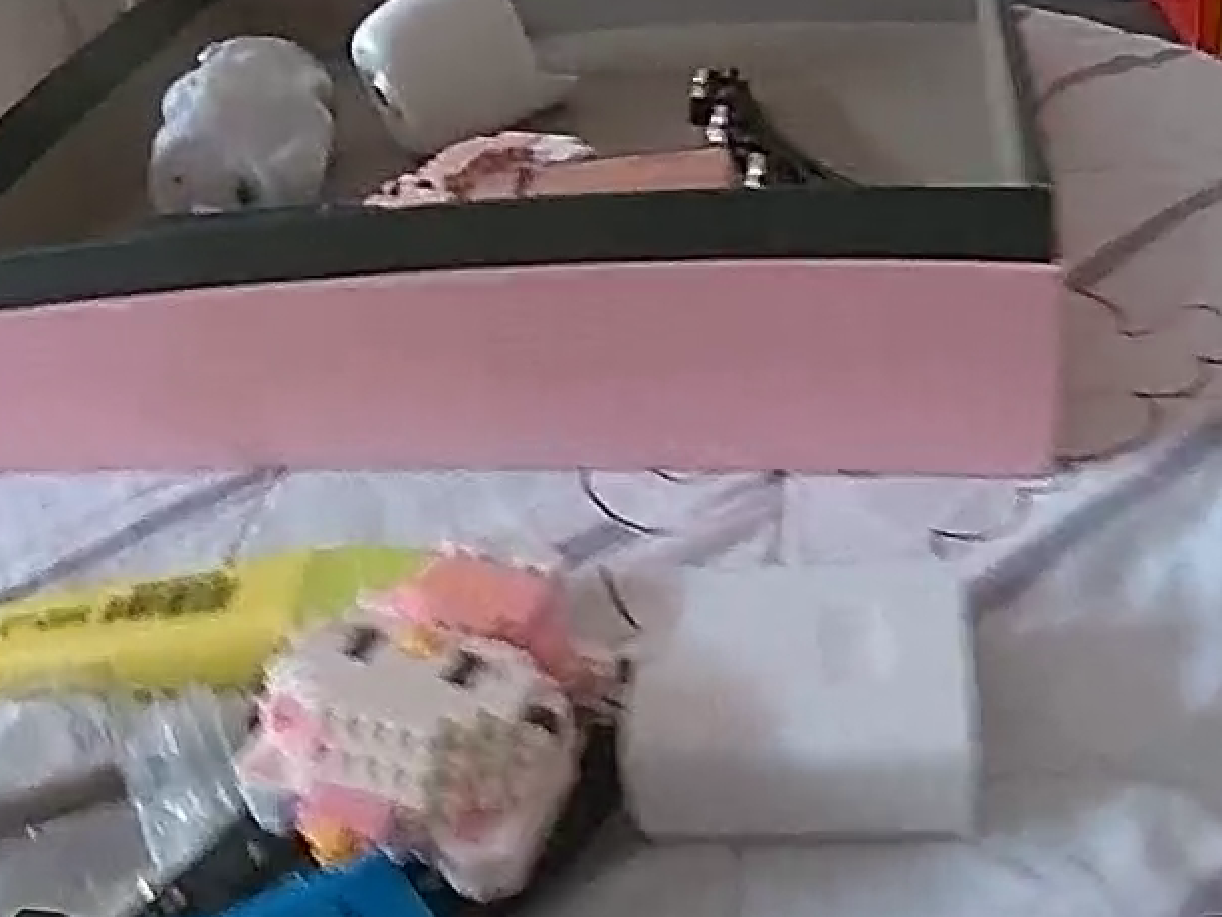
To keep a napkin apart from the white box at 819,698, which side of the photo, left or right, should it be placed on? left
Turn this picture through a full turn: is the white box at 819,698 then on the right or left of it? right
